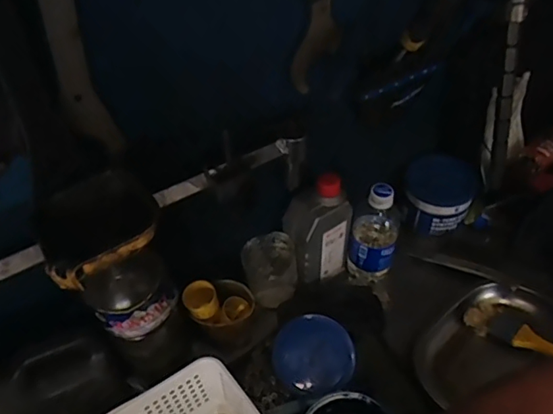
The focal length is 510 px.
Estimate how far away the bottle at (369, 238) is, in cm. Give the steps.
Edges: (384, 182), (365, 280)
Physical size: about 13.5 cm
Size in pixels = sqrt((384 - 365)^2 + (280 - 182)^2) = 100 px
Depth = focal length * physical size / size in pixels = 510 * 13.5 / 100 = 68.8 cm
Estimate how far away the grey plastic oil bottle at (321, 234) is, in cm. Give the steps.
Edges: (323, 173), (323, 280)
Physical size: about 14.1 cm
Size in pixels = 280 - 173 = 107 px
Depth = focal length * physical size / size in pixels = 510 * 14.1 / 107 = 67.2 cm
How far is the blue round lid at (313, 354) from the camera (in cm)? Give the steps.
Edges: (271, 354), (355, 354)
Physical size: about 10.3 cm
Size in pixels = 355 - 271 = 84 px
Depth = focal length * physical size / size in pixels = 510 * 10.3 / 84 = 62.5 cm
